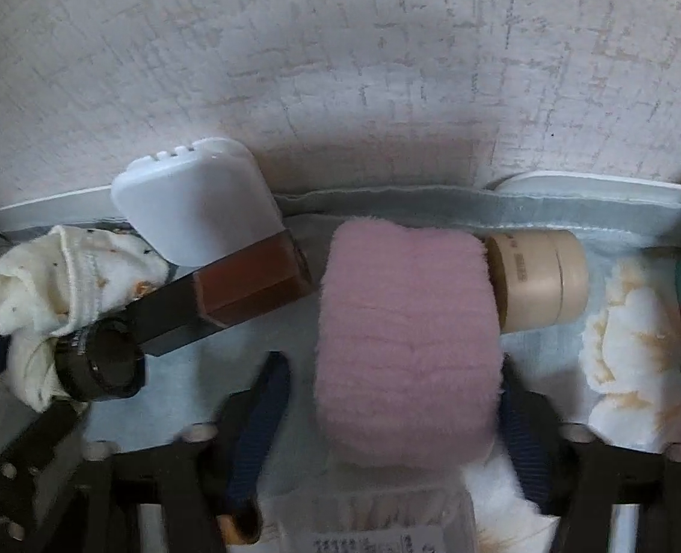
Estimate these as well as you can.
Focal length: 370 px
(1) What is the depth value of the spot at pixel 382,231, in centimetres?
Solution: Along the camera's viewing axis, the spot at pixel 382,231 is 11.3 centimetres out.
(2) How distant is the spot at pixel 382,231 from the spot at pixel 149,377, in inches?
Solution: Straight-line distance, the spot at pixel 149,377 to the spot at pixel 382,231: 4.9 inches.
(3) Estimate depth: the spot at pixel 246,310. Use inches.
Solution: The distance from the camera to the spot at pixel 246,310 is 5.7 inches.
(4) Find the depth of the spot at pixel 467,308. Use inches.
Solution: The distance between the lens and the spot at pixel 467,308 is 3.9 inches.
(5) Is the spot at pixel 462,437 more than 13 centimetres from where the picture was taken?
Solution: No.
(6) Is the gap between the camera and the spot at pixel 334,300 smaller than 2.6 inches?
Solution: No.
